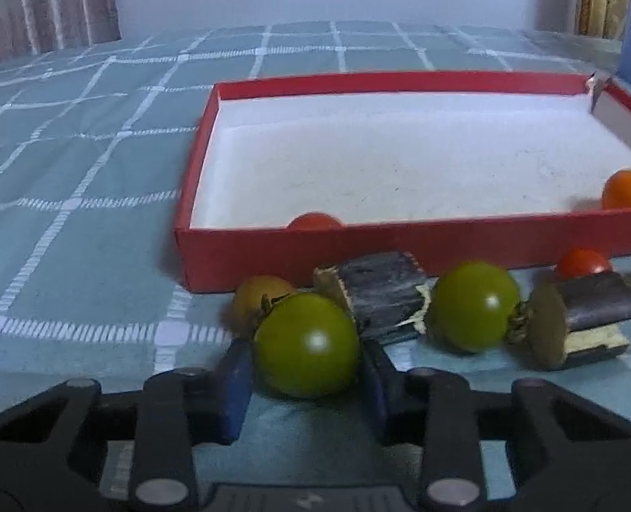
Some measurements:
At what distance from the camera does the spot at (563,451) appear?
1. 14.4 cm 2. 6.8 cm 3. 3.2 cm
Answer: 2
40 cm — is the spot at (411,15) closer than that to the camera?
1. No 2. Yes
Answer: 1
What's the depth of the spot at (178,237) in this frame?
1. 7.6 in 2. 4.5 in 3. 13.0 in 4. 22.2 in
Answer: 1
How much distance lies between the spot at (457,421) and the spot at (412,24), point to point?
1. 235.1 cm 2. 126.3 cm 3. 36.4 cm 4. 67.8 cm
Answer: 4
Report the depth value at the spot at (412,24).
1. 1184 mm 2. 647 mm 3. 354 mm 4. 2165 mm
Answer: 2
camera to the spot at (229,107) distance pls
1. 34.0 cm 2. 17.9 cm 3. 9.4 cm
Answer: 1
